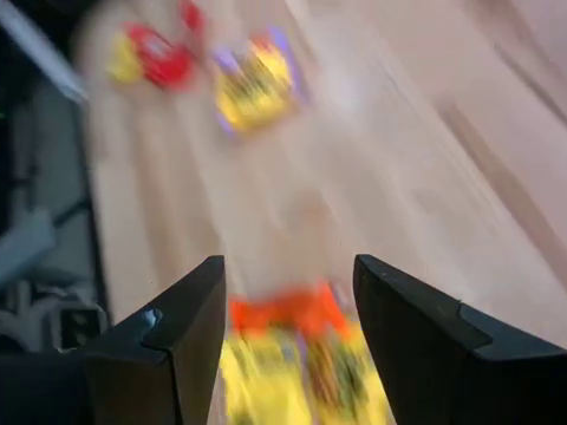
What is the depth value of the spot at pixel (528, 83)?
Answer: 21.3 centimeters
the depth at the spot at pixel (47, 80)?
Answer: 55.9 centimeters
Can you tell me whether the spot at pixel (422, 329) or the spot at pixel (52, 32) is closer to the camera?
Answer: The spot at pixel (422, 329)
How far into the scene is the spot at pixel (128, 312), counting from the camera?
Answer: 33.8 centimeters
When you look at this photo, can you tell me which of the two, the spot at pixel (562, 34) or the spot at pixel (264, 291), is positioned farther away from the camera that took it?
Answer: The spot at pixel (264, 291)
